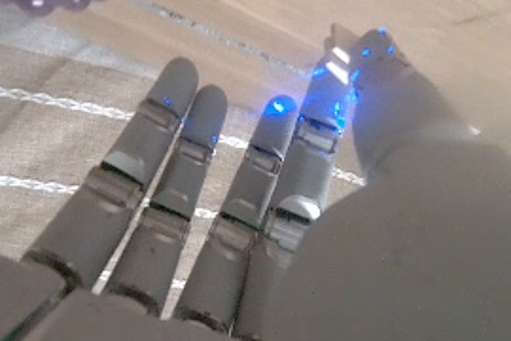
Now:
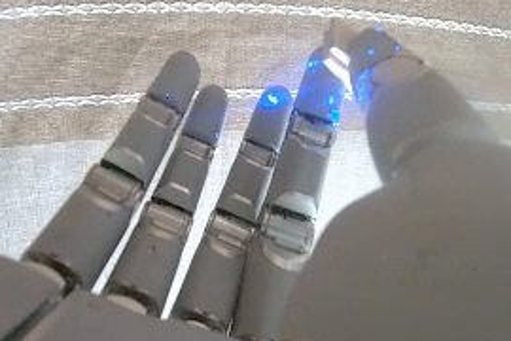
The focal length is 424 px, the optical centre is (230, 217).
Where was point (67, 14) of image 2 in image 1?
[33, 188]
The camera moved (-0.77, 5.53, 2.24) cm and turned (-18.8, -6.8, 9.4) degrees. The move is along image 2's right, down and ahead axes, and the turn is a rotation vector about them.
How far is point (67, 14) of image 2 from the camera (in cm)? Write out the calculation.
Same point in image 1: (33, 188)
Lens distortion: small, but non-square pixels can throw off triangulation
Depth ≈ 54.2 cm
